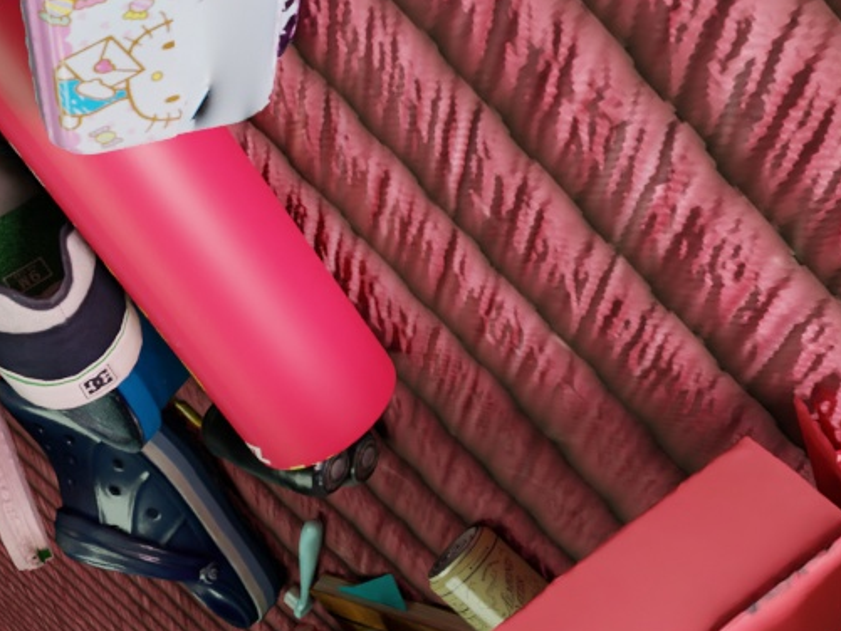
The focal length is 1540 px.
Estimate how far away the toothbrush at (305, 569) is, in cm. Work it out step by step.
Edge pixels: (316, 517), (294, 618)
Real size across the line of sight ≈ 6.2 cm
Size in pixels = √((316 - 294)² + (618 - 517)²) = 103 px
Distance = focal length × real size / size in pixels = 1540 × 6.2 / 103 = 92.7 cm
